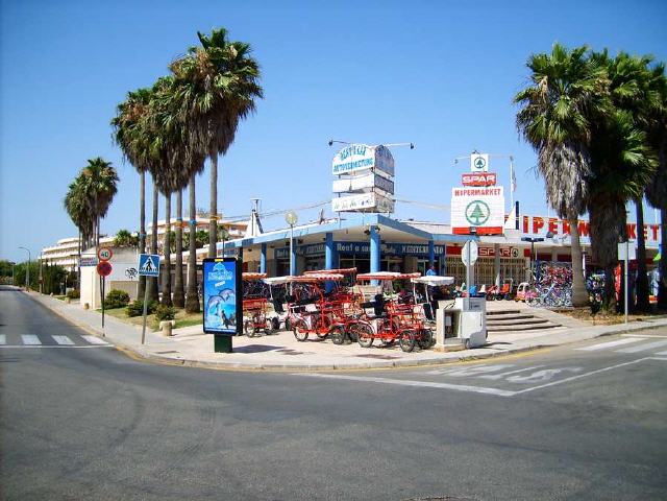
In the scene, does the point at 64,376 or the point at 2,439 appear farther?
the point at 64,376

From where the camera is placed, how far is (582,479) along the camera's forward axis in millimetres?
5707

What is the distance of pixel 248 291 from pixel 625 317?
1735 centimetres

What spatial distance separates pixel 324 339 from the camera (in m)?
19.8

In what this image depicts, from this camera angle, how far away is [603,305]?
26625 millimetres

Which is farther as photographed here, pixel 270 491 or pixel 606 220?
pixel 606 220

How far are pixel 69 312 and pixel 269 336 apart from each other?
2590 centimetres

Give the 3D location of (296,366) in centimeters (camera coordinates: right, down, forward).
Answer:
(-91, 285, 1443)

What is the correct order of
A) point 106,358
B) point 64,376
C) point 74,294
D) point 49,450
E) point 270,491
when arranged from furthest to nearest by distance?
1. point 74,294
2. point 106,358
3. point 64,376
4. point 49,450
5. point 270,491

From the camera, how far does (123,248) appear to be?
52.8 m

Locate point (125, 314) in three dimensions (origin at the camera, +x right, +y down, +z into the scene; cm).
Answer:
(-1212, 374, 3434)

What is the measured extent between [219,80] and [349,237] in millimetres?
13843

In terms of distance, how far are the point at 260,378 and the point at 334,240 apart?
82.4 feet

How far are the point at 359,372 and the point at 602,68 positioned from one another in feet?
63.8

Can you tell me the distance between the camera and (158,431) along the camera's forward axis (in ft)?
25.2

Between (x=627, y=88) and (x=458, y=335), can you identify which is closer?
(x=458, y=335)

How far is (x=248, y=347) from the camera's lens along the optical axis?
18.6m

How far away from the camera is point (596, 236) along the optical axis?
2645 cm

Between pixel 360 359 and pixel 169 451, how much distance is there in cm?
889

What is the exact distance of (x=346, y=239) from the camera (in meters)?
38.7

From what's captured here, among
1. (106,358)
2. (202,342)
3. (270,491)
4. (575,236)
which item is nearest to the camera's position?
(270,491)

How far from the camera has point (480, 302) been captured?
59.6 ft

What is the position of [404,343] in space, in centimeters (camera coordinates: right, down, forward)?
(201, 263, 1661)
